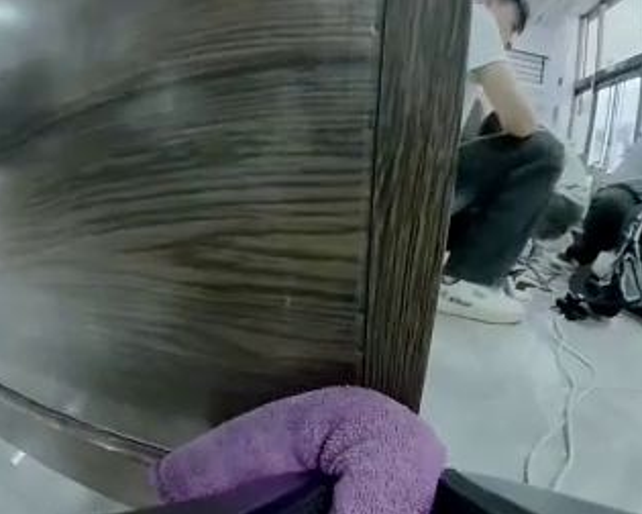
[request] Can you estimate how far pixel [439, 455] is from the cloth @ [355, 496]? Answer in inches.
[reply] The distance is about 1.2 in.
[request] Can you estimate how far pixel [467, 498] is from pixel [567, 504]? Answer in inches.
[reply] The distance is about 1.1 in.
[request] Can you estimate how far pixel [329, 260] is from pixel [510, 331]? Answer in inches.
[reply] The distance is about 26.5 in.
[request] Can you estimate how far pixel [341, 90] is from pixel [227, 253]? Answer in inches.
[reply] The distance is about 3.1 in.
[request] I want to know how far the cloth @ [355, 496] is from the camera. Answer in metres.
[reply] Depth: 0.072 m.
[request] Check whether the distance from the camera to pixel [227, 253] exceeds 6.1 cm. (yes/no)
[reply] yes
